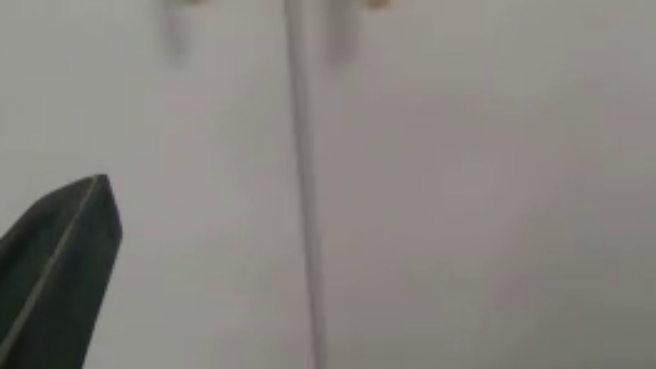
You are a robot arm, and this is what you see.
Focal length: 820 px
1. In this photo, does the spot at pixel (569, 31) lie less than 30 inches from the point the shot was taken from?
yes
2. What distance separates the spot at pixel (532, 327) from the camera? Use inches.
I'd estimate 20.3 inches.
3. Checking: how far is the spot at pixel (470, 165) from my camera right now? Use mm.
Depth: 429 millimeters.
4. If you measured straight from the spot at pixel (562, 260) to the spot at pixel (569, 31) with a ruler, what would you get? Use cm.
Close to 15.5 centimeters.
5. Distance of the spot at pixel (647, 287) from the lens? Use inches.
Approximately 19.0 inches.
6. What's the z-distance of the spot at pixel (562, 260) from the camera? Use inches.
The depth is 18.6 inches.
